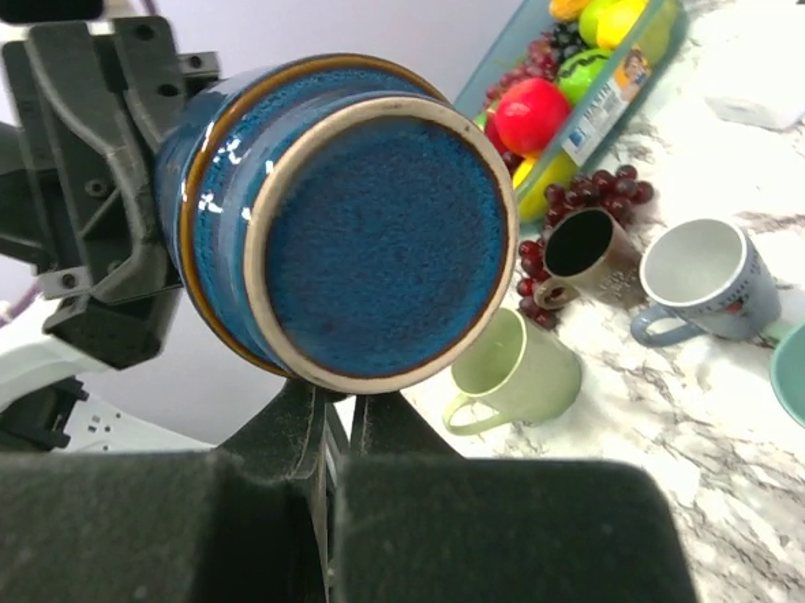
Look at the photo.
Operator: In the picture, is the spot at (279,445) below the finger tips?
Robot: Yes.
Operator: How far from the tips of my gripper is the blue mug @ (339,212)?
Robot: About 68 millimetres.
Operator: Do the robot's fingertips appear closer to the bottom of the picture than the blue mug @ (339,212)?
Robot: Yes.
